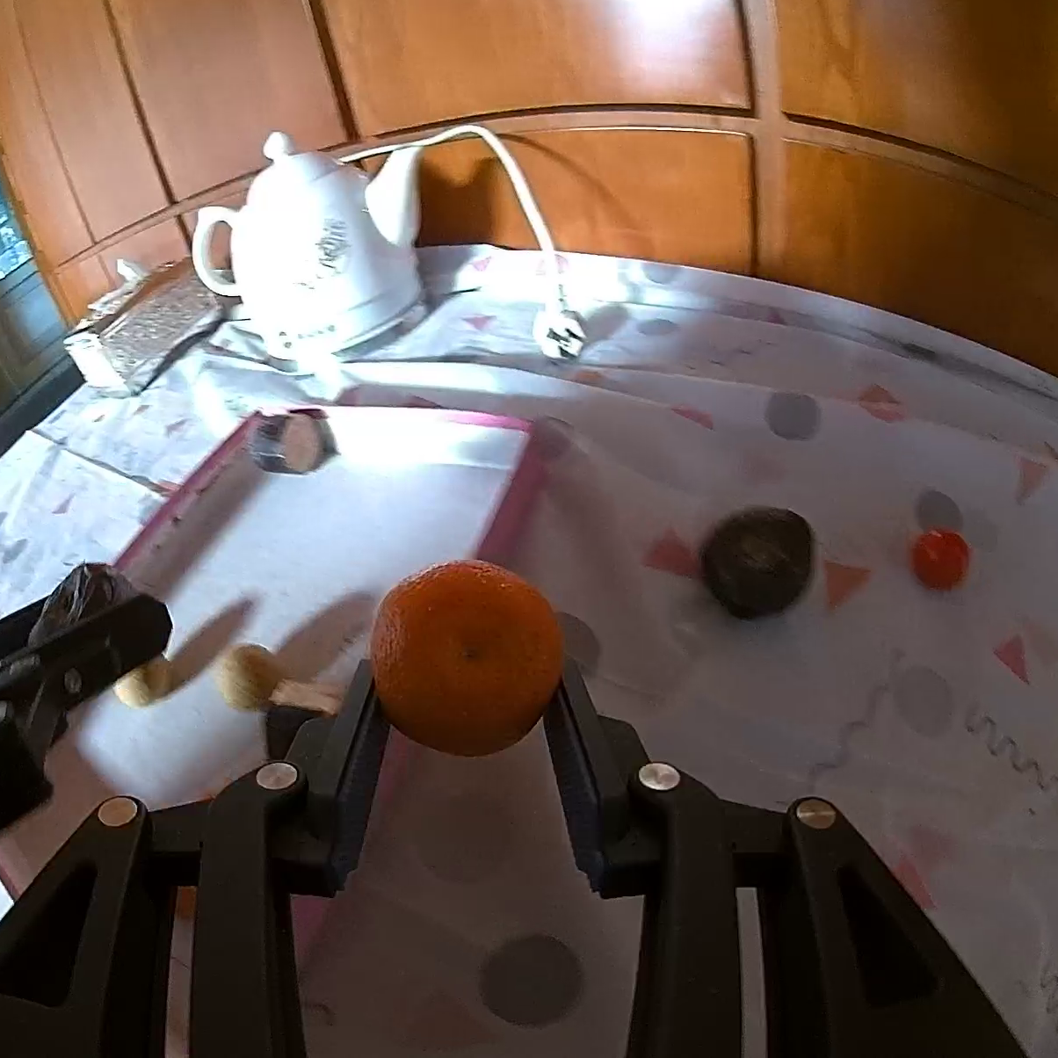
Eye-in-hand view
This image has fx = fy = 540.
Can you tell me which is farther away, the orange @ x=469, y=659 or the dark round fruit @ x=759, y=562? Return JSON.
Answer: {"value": "dark round fruit"}
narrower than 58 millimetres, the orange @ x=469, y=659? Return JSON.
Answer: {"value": true}
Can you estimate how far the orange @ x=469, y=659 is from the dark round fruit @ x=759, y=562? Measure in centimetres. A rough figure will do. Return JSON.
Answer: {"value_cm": 14}
